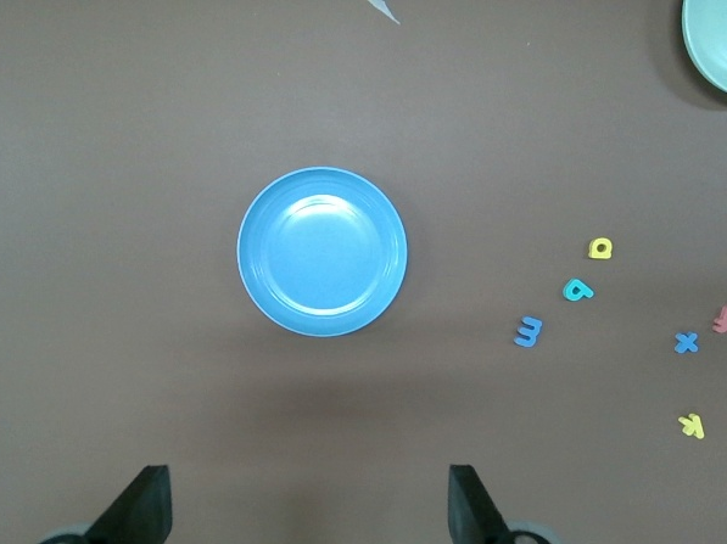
What is the projected distance from the fingertips to the blue plate at pixel column 322, row 246 along the approach direction? Use a full sentence. Answer: The blue plate at pixel column 322, row 246 lies ahead of the gripper tips, along the gripper axis, by 41.0 cm.
Are the gripper and the blue plate at pixel column 322, row 246 aligned to within 4 cm? Answer yes or no. Answer: No
